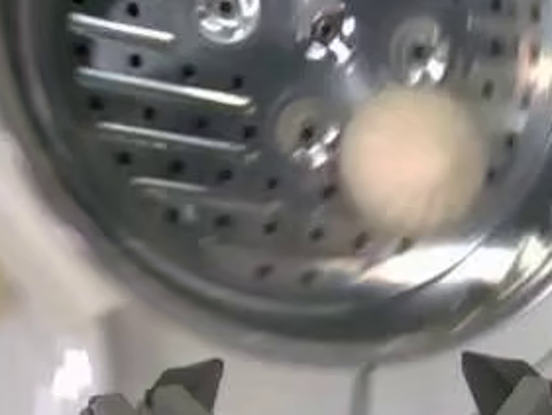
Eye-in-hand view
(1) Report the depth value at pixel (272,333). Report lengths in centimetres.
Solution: 27.0 cm
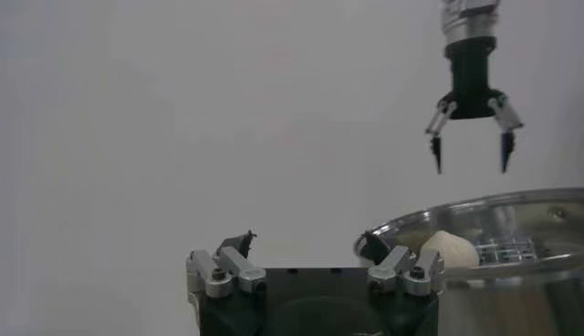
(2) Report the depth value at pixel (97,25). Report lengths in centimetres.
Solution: 56.3 cm
